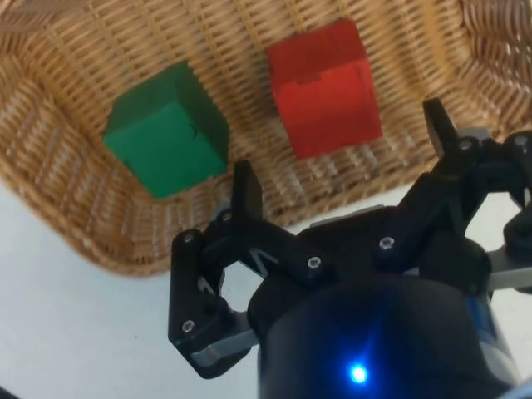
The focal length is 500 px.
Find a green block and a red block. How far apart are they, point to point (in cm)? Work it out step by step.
Green block: pixel (167, 130), depth ≈ 26.5 cm
Red block: pixel (324, 89), depth ≈ 25.5 cm
Difference across the image ≈ 8.3 cm
Depth difference = 26.5 - 25.5 = 1.0 cm
Distance = √(difference across the image² + depth difference²) = √(8.3² + 1.0²) = 8.4 cm
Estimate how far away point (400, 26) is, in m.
0.29
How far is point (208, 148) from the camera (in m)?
0.27
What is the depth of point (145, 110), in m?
0.26
